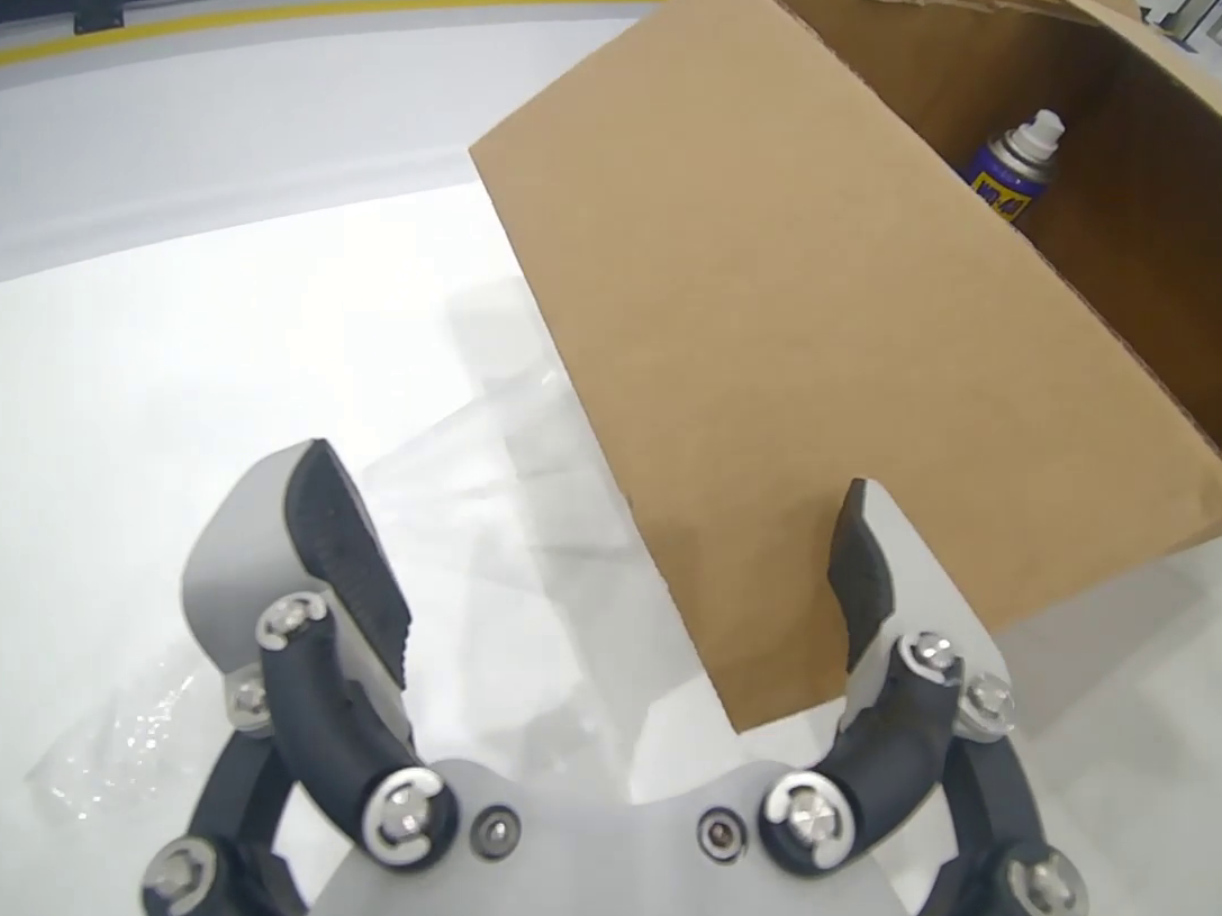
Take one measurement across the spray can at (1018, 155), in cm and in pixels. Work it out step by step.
Physical size ≈ 4.0 cm
Opposite edges: (998, 135), (1047, 184)
Size in the image = √((1047 - 998)² + (184 - 135)²) = 69 px
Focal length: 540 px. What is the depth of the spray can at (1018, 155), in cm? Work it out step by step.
Distance = focal length · physical size / size in the image = 540 · 4.0 / 69 = 31.3 cm
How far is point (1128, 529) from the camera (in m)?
0.12
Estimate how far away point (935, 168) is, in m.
0.13
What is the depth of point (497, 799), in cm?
6.4
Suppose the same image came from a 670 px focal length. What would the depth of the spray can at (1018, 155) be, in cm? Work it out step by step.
Distance = focal length · physical size / size in the image = 670 · 4.0 / 69 = 38.8 cm
